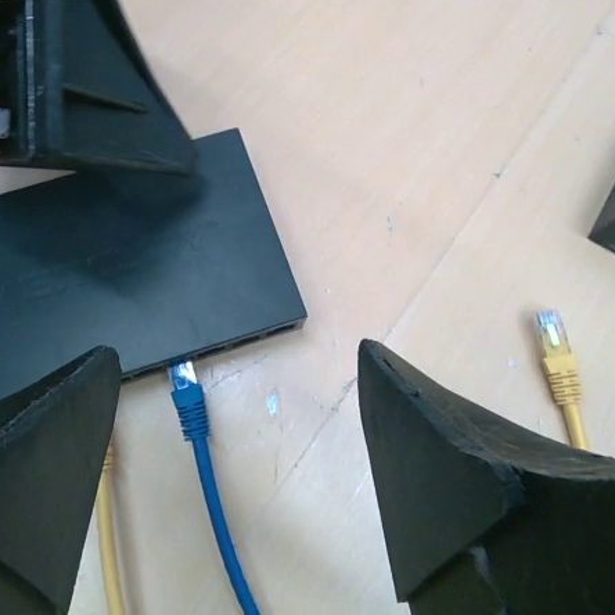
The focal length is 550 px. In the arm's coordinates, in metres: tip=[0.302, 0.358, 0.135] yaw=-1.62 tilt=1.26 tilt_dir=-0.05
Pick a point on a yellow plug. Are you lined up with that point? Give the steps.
Yellow plug: at (560, 362)
Spot straight below the gripper: (244, 417)
Gap right in the picture: about 0.145 m
Gap up in the picture: about 0.022 m
Picture right, in the arm's axes = (cos(yaw), sin(yaw)) = (cos(-1.62), sin(-1.62)) = (-0.049, -0.999)
Picture up, in the arm's axes = (-sin(yaw), cos(yaw)) = (0.999, -0.049)
Move = gap right * picture right + gap up * picture up = 0.145 * (-0.049, -0.999) + 0.022 * (0.999, -0.049) = (0.015, -0.146) m
Target = tip + move = (0.302, 0.358) + (0.015, -0.146) = (0.317, 0.212) m
Distance to move = sqrt(0.015^2 + (-0.146)^2) = 0.147 m
Lined up (within 0.02 m)? 0.147 >= 0.02, so no
